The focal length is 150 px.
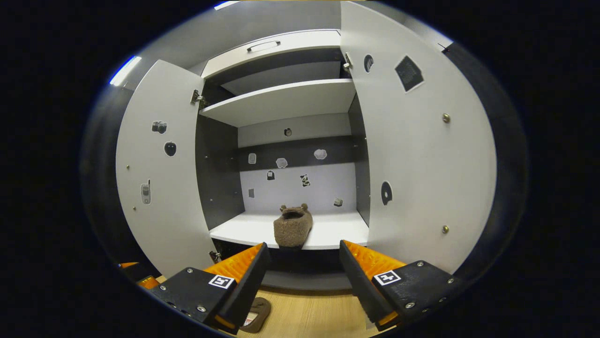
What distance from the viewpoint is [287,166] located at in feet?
2.01

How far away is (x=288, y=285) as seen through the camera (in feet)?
1.13

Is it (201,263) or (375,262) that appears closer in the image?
(375,262)

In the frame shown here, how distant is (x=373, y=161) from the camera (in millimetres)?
255

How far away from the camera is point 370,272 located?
80 mm

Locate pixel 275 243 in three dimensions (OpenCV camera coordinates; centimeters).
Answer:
(-6.4, 20.4, 34.0)

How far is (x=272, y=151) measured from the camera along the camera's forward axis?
0.62m

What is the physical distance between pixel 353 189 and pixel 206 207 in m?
0.55

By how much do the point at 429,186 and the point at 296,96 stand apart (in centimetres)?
42.2

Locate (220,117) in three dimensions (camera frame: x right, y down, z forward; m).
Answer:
(-0.300, -0.231, 0.464)

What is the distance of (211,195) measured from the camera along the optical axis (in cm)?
43.9

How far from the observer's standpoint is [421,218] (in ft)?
0.36

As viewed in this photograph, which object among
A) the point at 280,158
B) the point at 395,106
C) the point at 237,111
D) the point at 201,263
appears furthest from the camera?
the point at 280,158

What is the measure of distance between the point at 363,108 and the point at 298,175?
40.7 centimetres

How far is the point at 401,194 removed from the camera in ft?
0.51

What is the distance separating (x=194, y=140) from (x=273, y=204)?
1.427 feet

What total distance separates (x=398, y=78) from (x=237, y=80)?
0.58 meters

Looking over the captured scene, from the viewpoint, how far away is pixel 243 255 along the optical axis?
11.4cm

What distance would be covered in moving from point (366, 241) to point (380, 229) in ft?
0.35

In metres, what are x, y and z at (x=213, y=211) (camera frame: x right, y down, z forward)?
(-0.303, 0.152, 0.438)

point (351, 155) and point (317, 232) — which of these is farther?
point (351, 155)

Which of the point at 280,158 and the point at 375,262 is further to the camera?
the point at 280,158

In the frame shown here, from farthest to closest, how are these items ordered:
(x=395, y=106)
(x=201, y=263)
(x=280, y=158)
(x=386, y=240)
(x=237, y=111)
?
(x=280, y=158) → (x=237, y=111) → (x=201, y=263) → (x=386, y=240) → (x=395, y=106)
